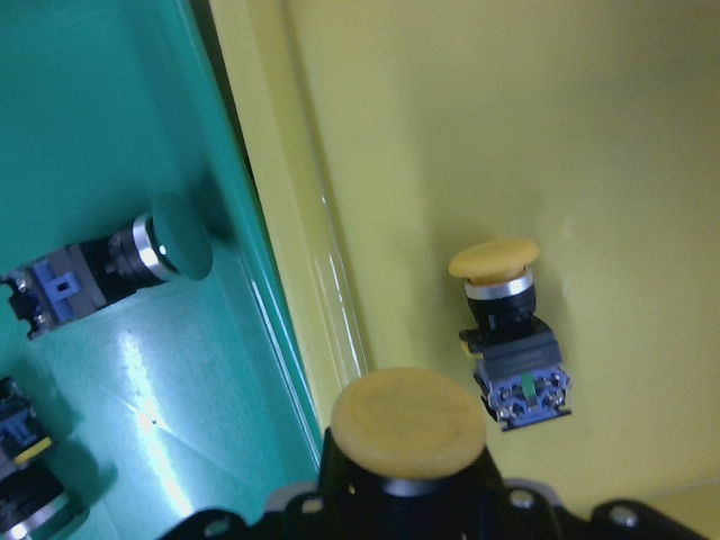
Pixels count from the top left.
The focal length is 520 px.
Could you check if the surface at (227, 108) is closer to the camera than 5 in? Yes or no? No
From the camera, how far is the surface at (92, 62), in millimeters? 230 mm
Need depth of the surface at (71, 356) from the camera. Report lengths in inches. 9.8 in
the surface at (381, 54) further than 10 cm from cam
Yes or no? Yes
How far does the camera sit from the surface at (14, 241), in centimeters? 24.0 cm
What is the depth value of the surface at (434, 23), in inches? 9.1 in
